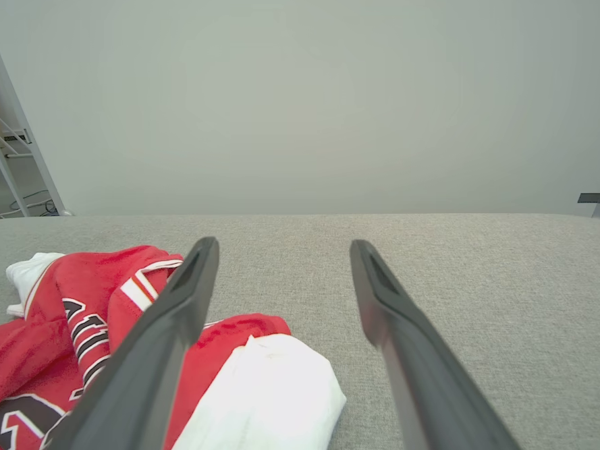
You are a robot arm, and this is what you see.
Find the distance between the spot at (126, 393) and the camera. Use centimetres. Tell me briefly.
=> Around 5.8 centimeters.
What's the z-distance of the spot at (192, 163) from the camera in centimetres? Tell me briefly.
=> I'd say 69.4 centimeters.
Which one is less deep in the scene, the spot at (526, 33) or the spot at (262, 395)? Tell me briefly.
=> Should be the spot at (262, 395).
